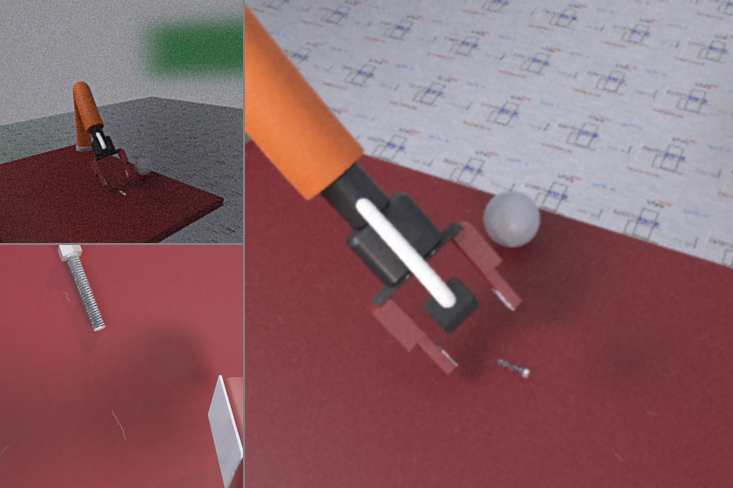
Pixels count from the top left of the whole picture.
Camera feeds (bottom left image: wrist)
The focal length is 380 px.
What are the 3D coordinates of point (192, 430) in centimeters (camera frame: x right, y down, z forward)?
(2.6, 2.4, 14.3)

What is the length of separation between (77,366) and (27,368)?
22mm

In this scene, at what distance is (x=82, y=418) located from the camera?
0.151m

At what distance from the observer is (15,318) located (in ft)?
0.509

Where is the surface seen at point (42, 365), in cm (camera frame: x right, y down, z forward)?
(-3.2, 0.0, 15.4)

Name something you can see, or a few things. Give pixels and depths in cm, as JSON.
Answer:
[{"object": "bolt", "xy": [82, 283], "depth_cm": 14.2}]

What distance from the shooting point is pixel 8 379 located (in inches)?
6.18

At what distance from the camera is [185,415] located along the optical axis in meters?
0.143

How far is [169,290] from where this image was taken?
14.2 cm

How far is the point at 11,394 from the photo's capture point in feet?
0.515

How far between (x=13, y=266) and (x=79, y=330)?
38 mm

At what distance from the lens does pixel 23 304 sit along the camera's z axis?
0.154m

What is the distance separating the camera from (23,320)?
0.154m

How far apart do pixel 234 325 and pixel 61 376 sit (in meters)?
0.069
